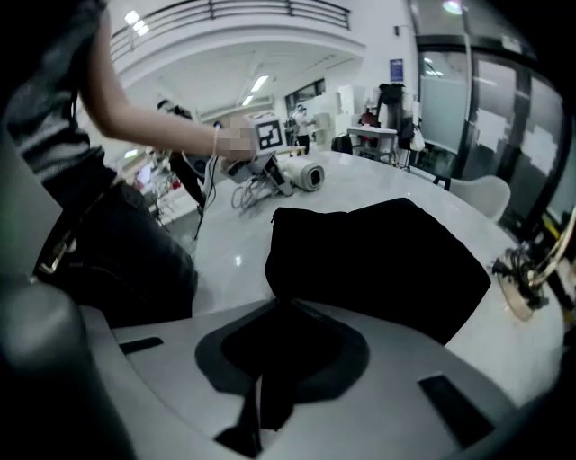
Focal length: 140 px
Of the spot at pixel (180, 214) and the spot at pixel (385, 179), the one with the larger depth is the spot at pixel (180, 214).
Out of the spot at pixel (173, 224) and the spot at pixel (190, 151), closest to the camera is the spot at pixel (190, 151).
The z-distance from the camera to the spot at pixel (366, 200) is 28 cm.
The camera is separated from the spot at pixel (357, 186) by 33 cm.
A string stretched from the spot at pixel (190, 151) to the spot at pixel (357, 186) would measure 41 cm.
